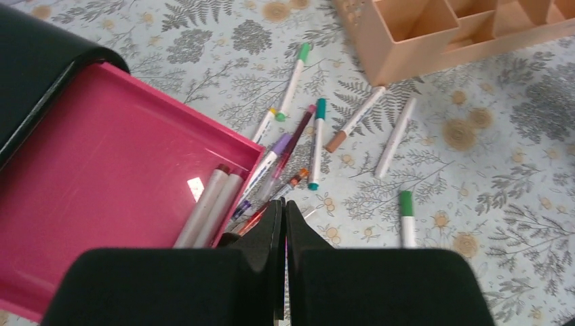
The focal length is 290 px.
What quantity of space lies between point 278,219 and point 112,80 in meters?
0.199

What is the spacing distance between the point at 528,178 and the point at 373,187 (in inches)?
7.82

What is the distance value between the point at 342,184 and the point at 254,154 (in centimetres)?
15.4

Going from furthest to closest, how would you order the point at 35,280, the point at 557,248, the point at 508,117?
the point at 508,117 > the point at 557,248 > the point at 35,280

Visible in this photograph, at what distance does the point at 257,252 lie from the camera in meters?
0.079

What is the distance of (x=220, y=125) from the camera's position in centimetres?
23.3

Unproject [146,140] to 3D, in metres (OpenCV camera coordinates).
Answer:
(-0.117, -0.021, 0.239)

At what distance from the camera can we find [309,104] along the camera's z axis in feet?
1.291

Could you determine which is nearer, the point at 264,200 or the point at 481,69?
the point at 264,200

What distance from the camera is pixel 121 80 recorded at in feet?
0.734

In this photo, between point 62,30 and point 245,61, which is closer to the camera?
point 62,30

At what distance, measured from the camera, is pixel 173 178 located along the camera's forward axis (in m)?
0.241

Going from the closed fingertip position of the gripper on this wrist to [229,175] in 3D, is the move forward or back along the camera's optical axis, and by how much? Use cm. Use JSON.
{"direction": "forward", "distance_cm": 10.0}

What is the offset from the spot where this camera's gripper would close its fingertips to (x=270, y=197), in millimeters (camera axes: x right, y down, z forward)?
(-19, 19, 199)

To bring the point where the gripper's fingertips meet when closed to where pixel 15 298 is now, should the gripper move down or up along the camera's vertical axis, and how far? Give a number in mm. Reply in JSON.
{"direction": "down", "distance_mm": 66}

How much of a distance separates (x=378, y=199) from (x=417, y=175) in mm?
60

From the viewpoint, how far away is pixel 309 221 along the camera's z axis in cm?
34.6

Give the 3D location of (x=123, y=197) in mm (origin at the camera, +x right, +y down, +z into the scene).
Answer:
(-131, 25, 229)

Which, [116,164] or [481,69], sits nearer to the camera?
[116,164]

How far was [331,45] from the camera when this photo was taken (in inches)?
16.59

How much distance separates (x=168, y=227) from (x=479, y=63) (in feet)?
1.501

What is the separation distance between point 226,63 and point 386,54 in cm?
21.5

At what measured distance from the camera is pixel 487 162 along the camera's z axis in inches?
14.58

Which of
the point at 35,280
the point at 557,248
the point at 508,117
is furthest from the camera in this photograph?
the point at 508,117

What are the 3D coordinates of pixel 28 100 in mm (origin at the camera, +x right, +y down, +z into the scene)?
(-170, -43, 188)

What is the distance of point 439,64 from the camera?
392mm

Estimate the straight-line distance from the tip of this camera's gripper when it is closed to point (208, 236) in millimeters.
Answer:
109
